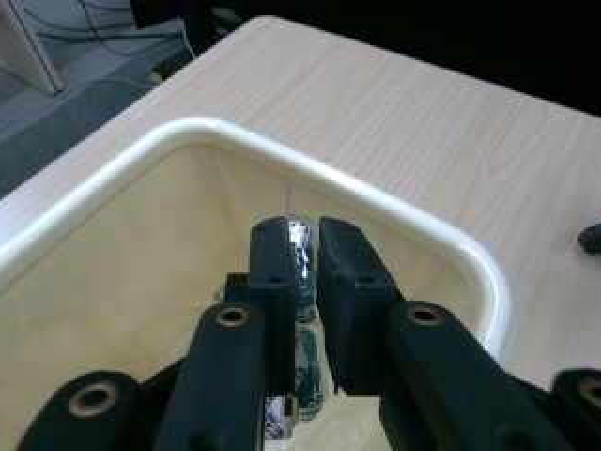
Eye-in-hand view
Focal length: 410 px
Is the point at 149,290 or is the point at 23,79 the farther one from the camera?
The point at 23,79 sits farther back.
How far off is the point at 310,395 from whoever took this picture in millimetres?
Estimated at 93 millimeters.
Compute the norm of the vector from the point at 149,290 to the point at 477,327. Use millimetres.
Somewhere around 152 millimeters.
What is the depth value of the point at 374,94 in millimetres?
About 434 millimeters from the camera.
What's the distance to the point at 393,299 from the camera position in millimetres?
Looks like 81 millimeters.
